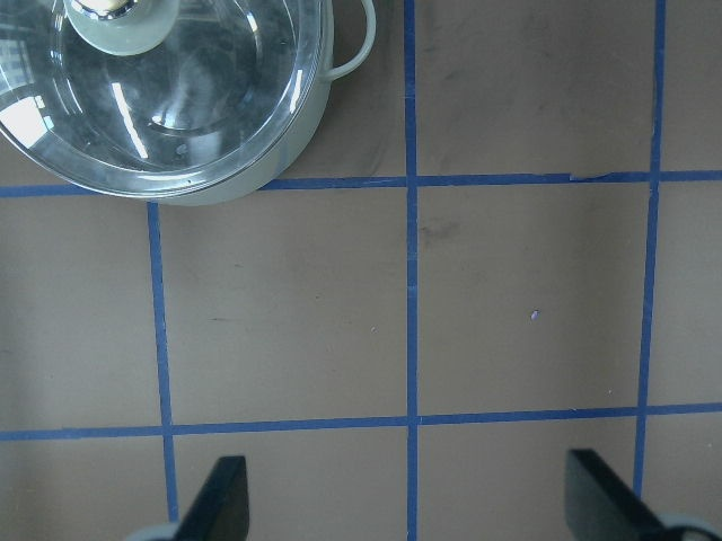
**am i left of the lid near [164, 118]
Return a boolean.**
False

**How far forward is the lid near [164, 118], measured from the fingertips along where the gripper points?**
23.1cm ahead.

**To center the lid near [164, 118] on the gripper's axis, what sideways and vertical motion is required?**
Shift 15.7cm left and 14.7cm up.

